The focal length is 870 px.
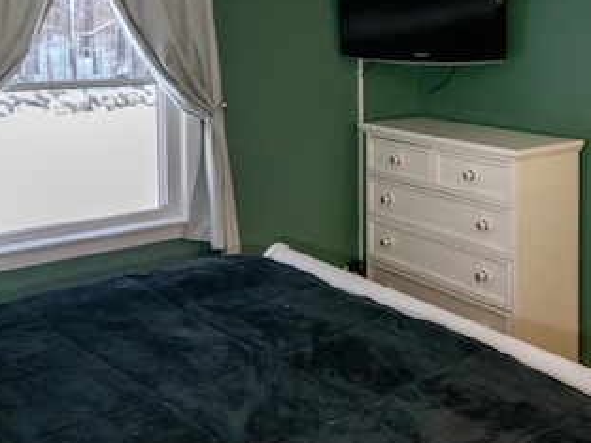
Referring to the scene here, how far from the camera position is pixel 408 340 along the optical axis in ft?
7.89

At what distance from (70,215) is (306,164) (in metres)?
1.13

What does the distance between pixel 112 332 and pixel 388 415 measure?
0.97 m

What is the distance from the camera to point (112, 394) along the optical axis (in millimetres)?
2168

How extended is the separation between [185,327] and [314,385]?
591 mm

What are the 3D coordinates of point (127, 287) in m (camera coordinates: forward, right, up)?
(2.99, -0.57, -0.23)

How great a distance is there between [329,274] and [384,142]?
1188 millimetres

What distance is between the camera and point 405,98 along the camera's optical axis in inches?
175

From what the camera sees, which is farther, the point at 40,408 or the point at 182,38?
the point at 182,38

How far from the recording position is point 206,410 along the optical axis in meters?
2.06

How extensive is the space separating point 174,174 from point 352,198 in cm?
95

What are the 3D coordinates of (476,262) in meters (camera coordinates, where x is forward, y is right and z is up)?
(3.68, 0.78, -0.18)

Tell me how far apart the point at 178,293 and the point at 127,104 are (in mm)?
1146

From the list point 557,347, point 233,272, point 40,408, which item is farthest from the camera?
point 557,347

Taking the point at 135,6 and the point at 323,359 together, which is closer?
the point at 323,359

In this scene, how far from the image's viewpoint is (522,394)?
2.03 meters

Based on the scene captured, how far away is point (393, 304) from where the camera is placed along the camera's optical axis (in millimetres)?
2787

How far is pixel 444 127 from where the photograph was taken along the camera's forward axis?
414cm

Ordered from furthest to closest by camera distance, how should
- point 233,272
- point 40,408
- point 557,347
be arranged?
1. point 557,347
2. point 233,272
3. point 40,408

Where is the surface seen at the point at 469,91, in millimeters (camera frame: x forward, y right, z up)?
(4193, 845, 632)

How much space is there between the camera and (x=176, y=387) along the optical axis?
2.20 m

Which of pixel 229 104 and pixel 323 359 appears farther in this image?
pixel 229 104

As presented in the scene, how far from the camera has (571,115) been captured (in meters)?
3.70
